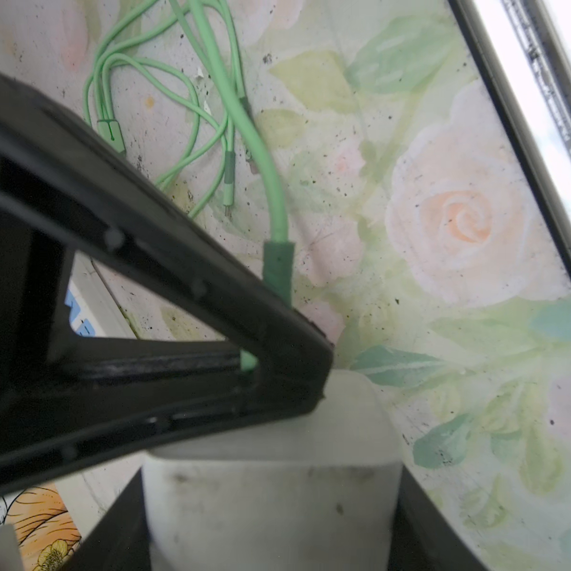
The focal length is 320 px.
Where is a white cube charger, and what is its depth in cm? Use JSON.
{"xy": [271, 494], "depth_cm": 6.7}
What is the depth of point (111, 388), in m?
0.063
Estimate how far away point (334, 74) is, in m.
0.166
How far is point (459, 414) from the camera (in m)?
0.183
